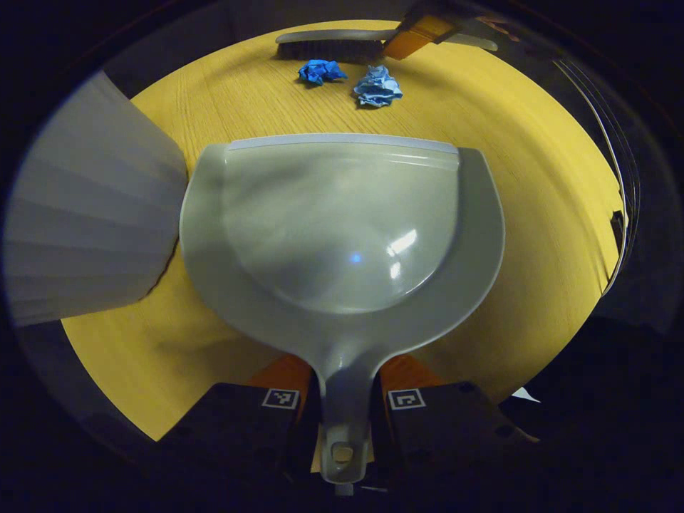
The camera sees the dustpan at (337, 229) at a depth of 15.3 cm.
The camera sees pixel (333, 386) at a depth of 9.6 cm.
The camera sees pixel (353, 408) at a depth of 9.1 cm.
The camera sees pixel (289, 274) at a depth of 14.9 cm.
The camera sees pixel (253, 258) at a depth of 14.9 cm.
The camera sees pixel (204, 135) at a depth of 17.1 cm.
